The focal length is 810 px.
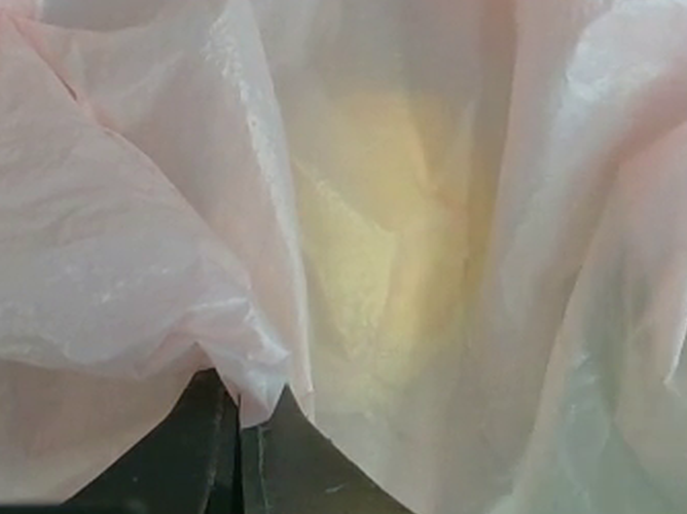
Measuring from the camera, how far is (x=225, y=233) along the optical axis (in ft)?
0.463

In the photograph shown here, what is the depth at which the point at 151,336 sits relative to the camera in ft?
0.409

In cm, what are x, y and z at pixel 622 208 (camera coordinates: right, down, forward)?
(5.5, -1.0, 16.9)

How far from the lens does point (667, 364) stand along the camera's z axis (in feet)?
0.543

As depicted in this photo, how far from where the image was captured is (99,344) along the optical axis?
0.125 m

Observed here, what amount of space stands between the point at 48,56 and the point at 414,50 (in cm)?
8.5

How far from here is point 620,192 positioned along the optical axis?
17.0 cm

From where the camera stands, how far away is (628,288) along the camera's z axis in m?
0.168

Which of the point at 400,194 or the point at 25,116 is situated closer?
the point at 25,116

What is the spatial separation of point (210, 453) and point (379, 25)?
12.3 centimetres

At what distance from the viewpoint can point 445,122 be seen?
0.630ft

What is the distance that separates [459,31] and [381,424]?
0.091 metres

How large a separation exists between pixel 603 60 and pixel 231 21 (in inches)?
2.89

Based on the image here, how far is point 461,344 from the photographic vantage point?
0.615ft

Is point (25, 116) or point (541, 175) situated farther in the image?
point (541, 175)

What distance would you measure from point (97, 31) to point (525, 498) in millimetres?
129

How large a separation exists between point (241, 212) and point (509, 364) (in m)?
0.072

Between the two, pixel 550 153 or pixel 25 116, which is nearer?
pixel 25 116

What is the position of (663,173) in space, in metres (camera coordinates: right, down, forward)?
(0.061, -0.016, 0.165)

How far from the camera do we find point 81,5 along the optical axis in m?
0.152

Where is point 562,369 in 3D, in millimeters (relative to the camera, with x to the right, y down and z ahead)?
(44, 23, 171)
